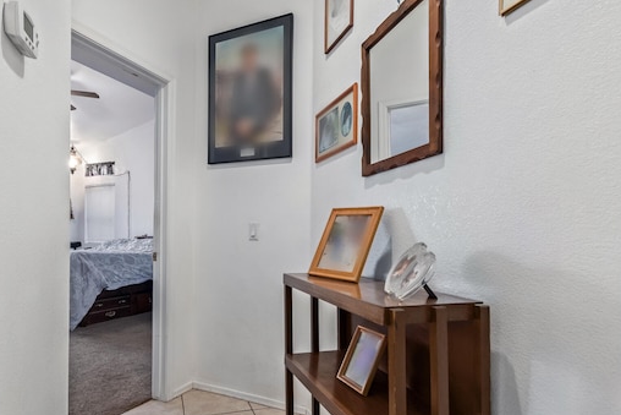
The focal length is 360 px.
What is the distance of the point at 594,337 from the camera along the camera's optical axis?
2.17 ft

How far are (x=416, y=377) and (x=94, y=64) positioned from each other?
89.4 inches

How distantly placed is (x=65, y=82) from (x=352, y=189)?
118cm

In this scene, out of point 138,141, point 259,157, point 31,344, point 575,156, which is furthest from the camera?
point 138,141

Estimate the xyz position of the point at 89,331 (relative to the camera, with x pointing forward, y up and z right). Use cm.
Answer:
(362, -131, -235)

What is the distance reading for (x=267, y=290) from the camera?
7.36 feet

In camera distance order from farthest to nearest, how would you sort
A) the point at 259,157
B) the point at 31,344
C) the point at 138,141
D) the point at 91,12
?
1. the point at 138,141
2. the point at 259,157
3. the point at 91,12
4. the point at 31,344

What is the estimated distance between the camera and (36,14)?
1.02 metres

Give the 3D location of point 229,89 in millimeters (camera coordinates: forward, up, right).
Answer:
(2415, 779, -550)

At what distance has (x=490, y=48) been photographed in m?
0.89

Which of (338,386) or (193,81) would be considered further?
(193,81)

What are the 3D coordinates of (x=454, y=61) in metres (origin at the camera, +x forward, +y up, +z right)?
(1.01, 0.38, 0.37)

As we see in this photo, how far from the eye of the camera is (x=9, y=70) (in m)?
0.86

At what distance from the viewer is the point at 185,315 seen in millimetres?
2341

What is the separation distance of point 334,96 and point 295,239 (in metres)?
0.85

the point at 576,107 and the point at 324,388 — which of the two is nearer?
the point at 576,107

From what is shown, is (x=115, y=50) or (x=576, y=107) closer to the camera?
(x=576, y=107)

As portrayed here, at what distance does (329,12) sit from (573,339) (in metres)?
1.77

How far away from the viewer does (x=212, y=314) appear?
7.78 ft

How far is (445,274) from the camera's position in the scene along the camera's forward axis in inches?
39.3

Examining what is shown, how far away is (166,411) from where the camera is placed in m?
2.04

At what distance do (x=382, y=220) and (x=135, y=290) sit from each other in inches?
156

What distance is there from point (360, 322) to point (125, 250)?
156 inches
